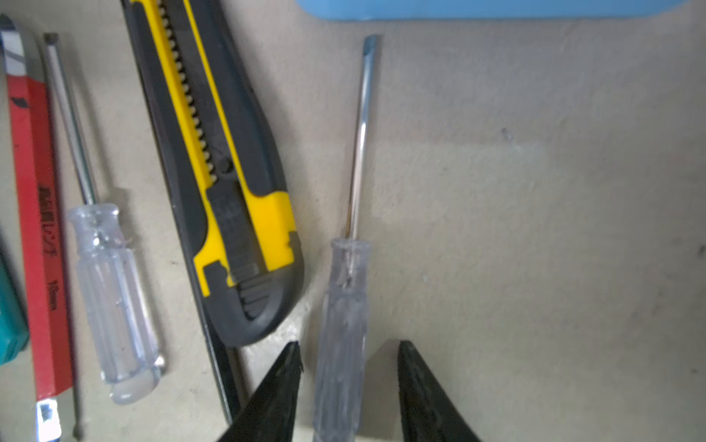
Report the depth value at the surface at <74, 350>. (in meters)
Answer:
Looks like 0.113 meters.
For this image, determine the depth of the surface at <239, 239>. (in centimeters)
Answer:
It's 8.4 centimeters away.
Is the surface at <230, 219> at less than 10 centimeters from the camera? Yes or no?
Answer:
Yes
